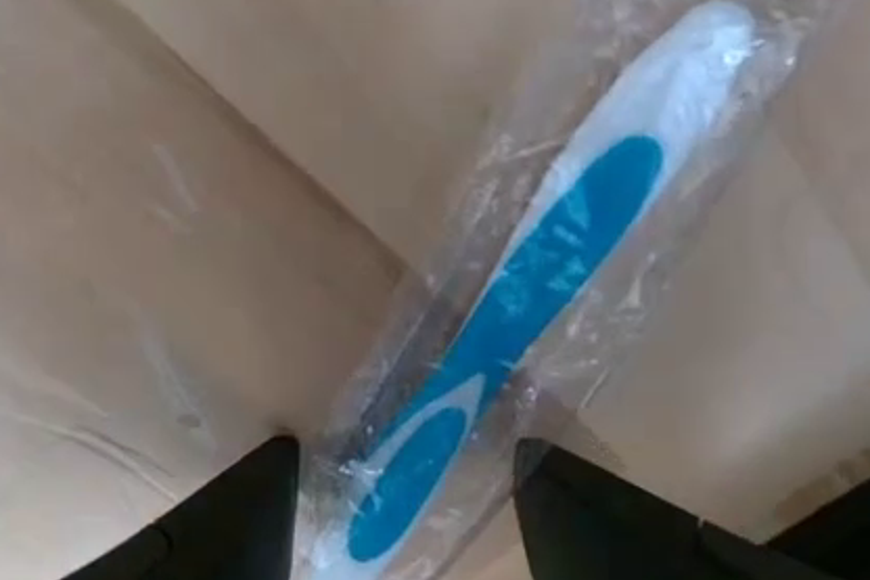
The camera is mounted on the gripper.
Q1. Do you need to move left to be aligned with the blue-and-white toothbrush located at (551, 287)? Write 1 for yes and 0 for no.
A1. 0

